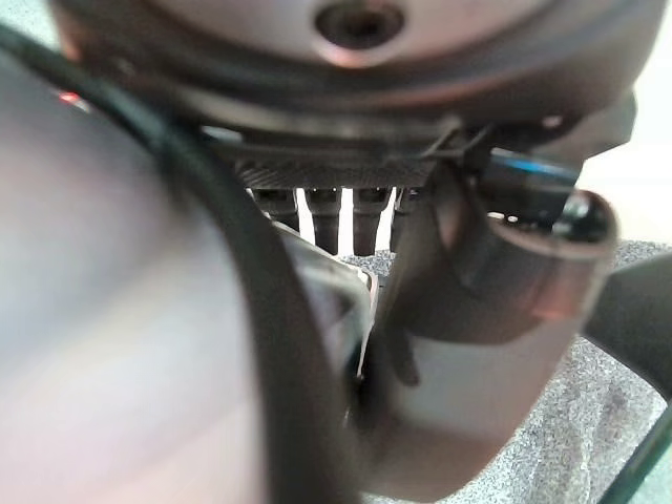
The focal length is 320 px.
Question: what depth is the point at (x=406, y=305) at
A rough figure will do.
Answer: approximately 7 cm

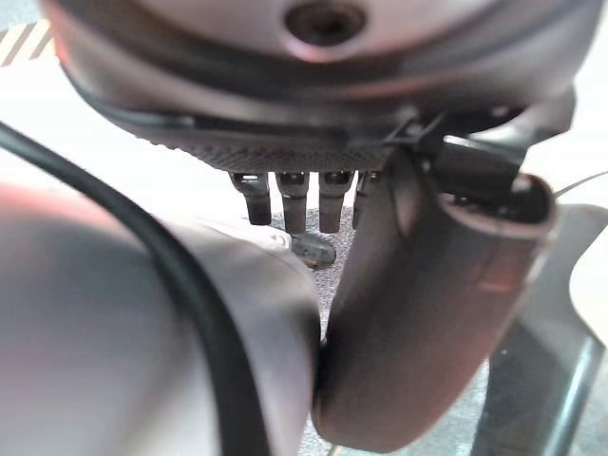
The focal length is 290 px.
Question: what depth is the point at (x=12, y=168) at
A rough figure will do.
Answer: approximately 7 cm

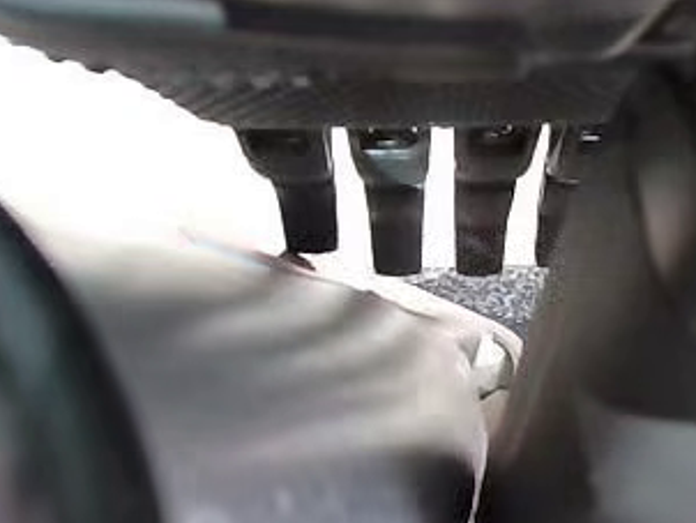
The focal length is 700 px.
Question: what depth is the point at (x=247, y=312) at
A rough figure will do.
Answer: approximately 10 cm

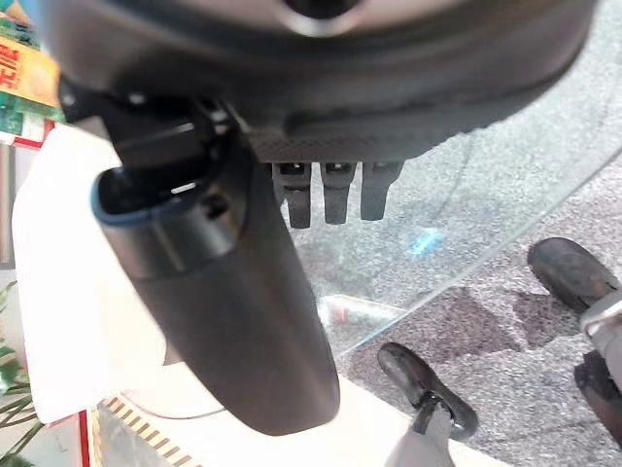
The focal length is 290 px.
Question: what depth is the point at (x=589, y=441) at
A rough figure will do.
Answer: approximately 46 cm

